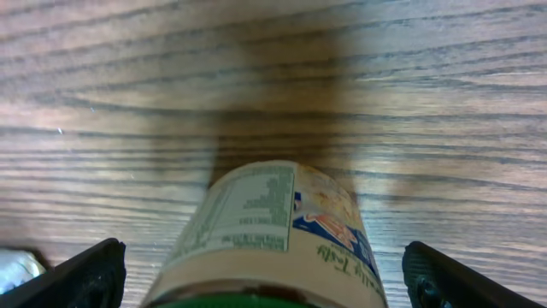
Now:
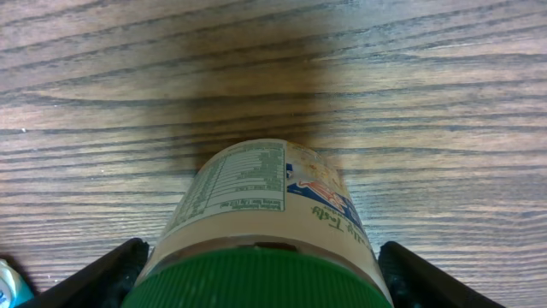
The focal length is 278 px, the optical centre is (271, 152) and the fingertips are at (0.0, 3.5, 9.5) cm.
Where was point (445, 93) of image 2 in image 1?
[500, 123]
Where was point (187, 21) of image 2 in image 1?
[231, 33]
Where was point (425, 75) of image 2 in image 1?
[479, 103]
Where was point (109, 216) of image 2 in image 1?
[135, 221]
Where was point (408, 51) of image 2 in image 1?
[462, 77]
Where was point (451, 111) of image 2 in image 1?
[504, 143]
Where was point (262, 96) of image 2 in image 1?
[301, 113]
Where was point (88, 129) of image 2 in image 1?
[121, 134]
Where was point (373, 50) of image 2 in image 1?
[425, 74]
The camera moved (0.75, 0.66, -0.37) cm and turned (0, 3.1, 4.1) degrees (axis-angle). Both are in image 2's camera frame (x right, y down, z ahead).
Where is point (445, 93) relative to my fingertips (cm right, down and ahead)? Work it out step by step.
In image 1: (500, 123)
Lens distortion: small
Without the rotation = (500, 123) rotated by (0, -3.1, -4.1) degrees = (473, 109)
Parallax in x = 473 - 445 = 28 px
Pixels from centre = 473 - 271 = 202 px
Depth = (focal length * move right - pixels from centre * move ahead) / parallax = (278 * 0.75 - 202 * (-0.37)) / 28 = (208.5 - (-74.74)) / 28 = 283.24 / 28 = 10.1 cm
Right of the camera = (x - centre x) * depth / focal length = (445 - 271) * 10.1 / 278 = 6.3 cm
Down from the camera = (y - centre y) * depth / focal length = (93 - 152) * 10.1 / 278 = -2.1 cm
Offset = (right, down, depth) - fingertips = (6.3, -2.1, 10.1) - (0.0, 3.5, 9.5) = (6.3, -5.6, 0.6) cm
Between the fingers? no
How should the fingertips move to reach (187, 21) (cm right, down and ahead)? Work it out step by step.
In image 1: (231, 33)
Lens distortion: small
Without the rotation = (231, 33) rotated by (0, -3.1, -4.1) degrees = (207, 36)
Parallax in x = 207 - 187 = 20 px
Pixels from centre = 207 - 271 = -64 px
Depth = (focal length * move right - pixels from centre * move ahead) / parallax = (278 * 0.75 - (-64) * (-0.37)) / 20 = (208.5 - 23.68) / 20 = 184.82 / 20 = 9.2 cm
Right of the camera = (x - centre x) * depth / focal length = (187 - 271) * 9.2 / 278 = -2.8 cm
Down from the camera = (y - centre y) * depth / focal length = (21 - 152) * 9.2 / 278 = -4.3 cm
Offset = (right, down, depth) - fingertips = (-2.8, -4.3, 9.2) - (0.0, 3.5, 9.5) = (-2.8, -7.8, -0.3) cm
Between the fingers? no
